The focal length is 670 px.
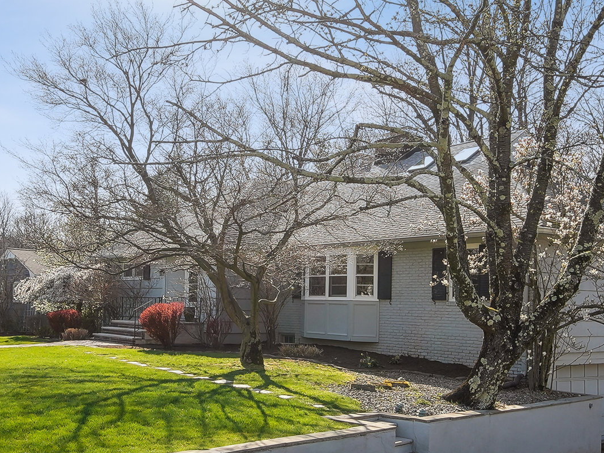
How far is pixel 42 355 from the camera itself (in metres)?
13.7

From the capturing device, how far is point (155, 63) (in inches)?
309

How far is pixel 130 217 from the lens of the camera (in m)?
11.1

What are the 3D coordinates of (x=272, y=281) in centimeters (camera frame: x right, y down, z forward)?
(-69, 128, 1564)

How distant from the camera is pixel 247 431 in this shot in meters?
7.29

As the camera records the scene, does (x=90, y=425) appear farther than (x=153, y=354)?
No

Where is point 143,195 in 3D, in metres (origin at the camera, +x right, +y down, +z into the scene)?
(-2.74, -0.53, 11.54)

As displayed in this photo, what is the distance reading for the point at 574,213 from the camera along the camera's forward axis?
13583 millimetres

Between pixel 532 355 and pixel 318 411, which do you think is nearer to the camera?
pixel 318 411

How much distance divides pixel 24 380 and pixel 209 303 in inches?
343

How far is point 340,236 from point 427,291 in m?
2.39

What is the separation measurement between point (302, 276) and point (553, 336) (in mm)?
7155

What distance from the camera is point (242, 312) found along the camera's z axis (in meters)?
13.4

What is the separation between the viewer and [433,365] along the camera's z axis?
14548 millimetres

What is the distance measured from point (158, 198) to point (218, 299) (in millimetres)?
7101

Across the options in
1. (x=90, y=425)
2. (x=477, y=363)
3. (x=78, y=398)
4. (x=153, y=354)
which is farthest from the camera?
(x=153, y=354)

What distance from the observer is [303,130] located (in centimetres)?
1316

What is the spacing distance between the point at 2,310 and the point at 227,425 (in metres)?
21.4

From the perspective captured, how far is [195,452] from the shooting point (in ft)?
20.4

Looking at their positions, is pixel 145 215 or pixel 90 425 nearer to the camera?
pixel 90 425

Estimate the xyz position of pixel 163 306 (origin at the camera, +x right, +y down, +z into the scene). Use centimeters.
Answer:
(-353, 203, 1694)

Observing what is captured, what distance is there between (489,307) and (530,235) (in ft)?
4.15

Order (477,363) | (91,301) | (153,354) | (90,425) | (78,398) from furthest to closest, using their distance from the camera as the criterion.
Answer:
(91,301) > (153,354) > (477,363) > (78,398) > (90,425)
